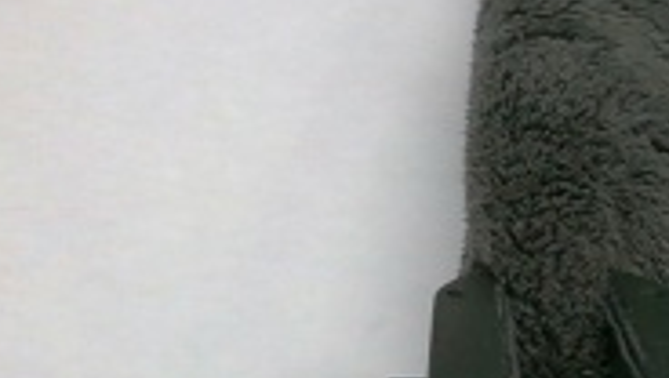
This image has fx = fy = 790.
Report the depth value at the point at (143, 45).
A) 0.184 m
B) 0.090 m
A)

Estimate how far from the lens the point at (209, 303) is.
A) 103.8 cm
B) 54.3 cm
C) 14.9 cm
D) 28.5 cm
C)

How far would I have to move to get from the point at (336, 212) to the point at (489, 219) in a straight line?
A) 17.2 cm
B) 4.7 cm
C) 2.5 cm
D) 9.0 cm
B)

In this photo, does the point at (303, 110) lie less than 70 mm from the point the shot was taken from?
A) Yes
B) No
B)

